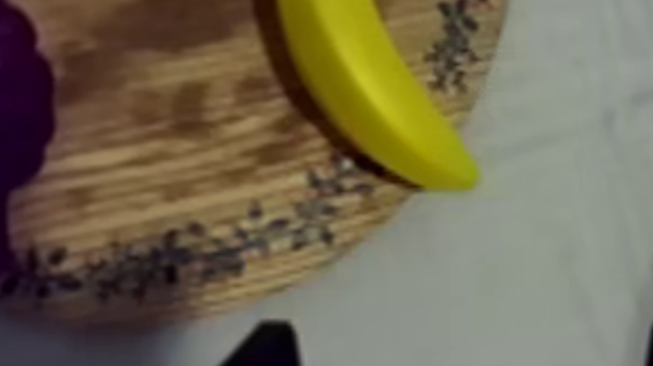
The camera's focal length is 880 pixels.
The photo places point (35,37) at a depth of 29 cm.
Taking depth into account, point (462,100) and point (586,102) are 8 cm apart.
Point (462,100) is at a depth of 37 cm.
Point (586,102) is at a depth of 41 cm.
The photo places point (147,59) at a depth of 34 cm.
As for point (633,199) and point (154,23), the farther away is point (633,199).
